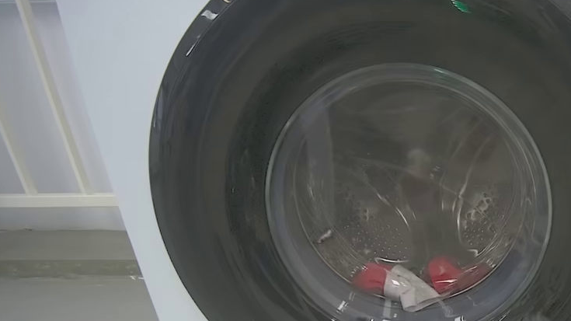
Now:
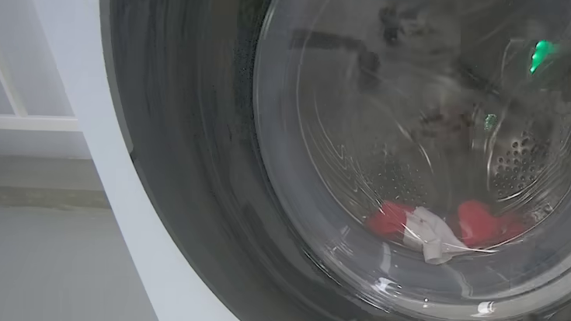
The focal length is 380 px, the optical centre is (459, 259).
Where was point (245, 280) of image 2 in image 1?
out of view
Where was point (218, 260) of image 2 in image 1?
[239, 316]
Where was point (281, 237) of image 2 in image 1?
[289, 294]
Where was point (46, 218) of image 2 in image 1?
[47, 285]
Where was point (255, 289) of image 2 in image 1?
out of view
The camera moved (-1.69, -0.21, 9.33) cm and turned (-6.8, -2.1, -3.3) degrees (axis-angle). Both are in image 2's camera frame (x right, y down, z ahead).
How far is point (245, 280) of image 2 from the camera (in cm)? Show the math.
Same point in image 1: out of view, so can't triangulate
Depth by eye ≈ 32.5 cm
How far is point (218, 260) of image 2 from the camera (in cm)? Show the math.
Same point in image 1: (239, 316)
Lens distortion: small
With the camera's turn undone = (239, 316) rotated by (6.8, 2.1, 3.3) degrees = (257, 258)
Shift in x = 257 - 218 = 39 px
Pixels from centre = 257 - 459 = -202 px
Depth = (focal length × move right - pixels from centre × move ahead) / shift = (380 × (-1.69) - (-202) × 9.33) / 39 = (-642.2 - (-1884.66)) / 39 = 1242.46 / 39 = 31.9 cm
